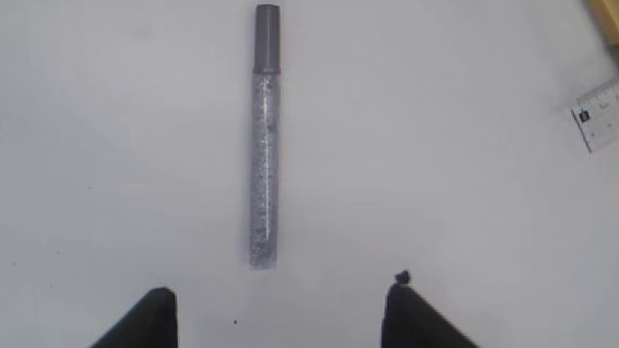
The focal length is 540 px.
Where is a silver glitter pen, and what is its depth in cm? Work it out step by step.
Location: (265, 71)
Edges: (263, 269), (267, 5)
Size in the image = √((267 − 263)² + (269 − 5)²) = 264 px
Actual size ≈ 12.9 cm
Distance from the camera = focal length × actual size / size in the image = 540 × 12.9 / 264 = 26.4 cm
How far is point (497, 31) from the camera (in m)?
0.28
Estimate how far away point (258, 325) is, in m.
0.28
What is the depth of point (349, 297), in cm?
28.4
